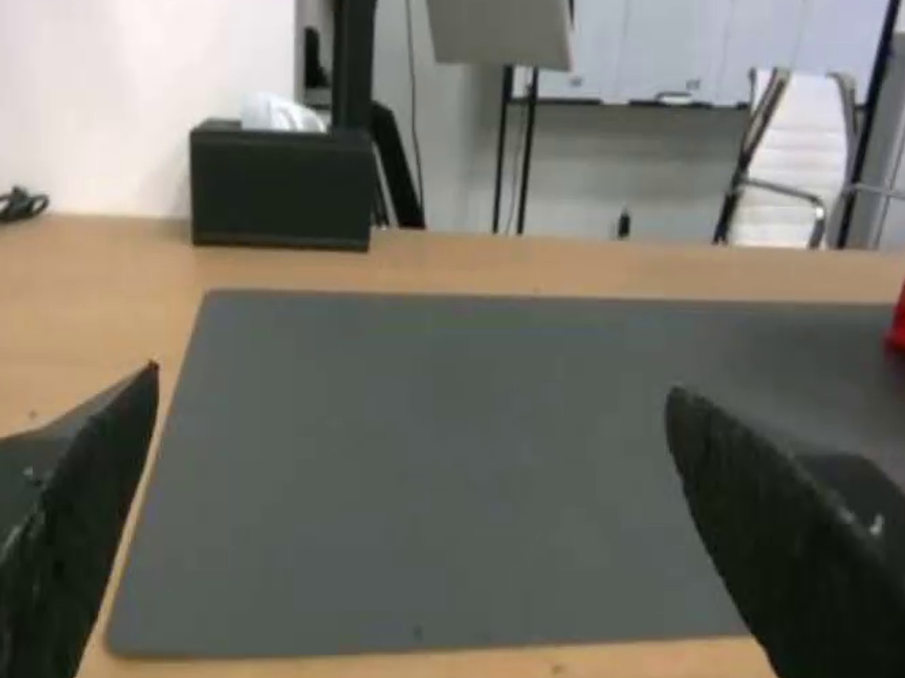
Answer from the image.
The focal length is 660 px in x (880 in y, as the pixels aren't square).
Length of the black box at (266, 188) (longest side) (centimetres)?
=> 19.8 cm
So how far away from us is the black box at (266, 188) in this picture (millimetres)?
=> 723 mm
